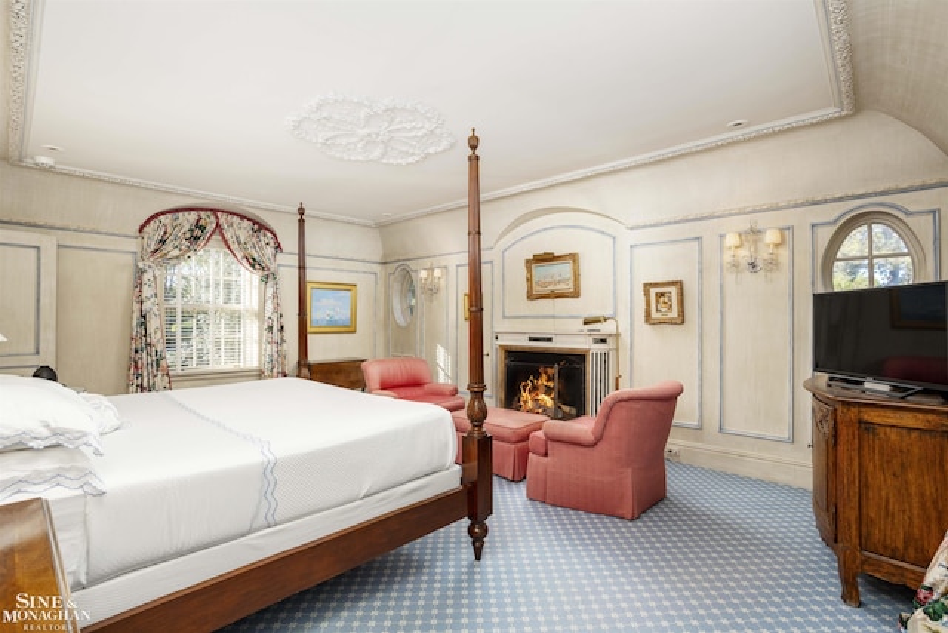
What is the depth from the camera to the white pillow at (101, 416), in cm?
234.4
